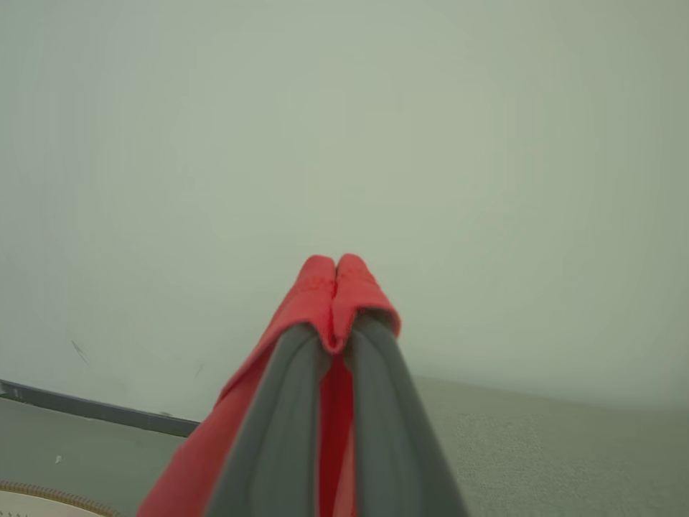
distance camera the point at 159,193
approx. 579 mm
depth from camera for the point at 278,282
approx. 622 mm
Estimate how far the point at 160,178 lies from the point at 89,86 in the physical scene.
approx. 172 mm
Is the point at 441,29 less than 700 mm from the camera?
yes
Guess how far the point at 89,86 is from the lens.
approx. 514 mm
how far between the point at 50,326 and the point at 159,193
approx. 391 mm
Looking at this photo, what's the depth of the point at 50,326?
approx. 671 mm
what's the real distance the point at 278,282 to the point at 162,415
approx. 420 mm
